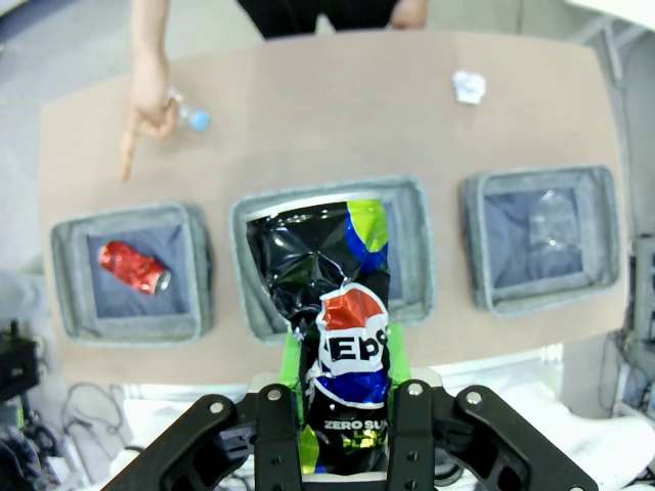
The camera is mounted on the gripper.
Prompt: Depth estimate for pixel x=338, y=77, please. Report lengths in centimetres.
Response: approx. 58.9 cm

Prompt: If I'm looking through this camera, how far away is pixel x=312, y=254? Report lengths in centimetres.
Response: approx. 12.1 cm

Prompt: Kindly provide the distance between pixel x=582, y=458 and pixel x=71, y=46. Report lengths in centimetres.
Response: approx. 253.4 cm

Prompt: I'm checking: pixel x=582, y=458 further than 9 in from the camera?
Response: yes

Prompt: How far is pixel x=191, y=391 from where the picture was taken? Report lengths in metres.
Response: approx. 0.778 m

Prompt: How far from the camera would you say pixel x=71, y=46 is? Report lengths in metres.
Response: approx. 1.474 m

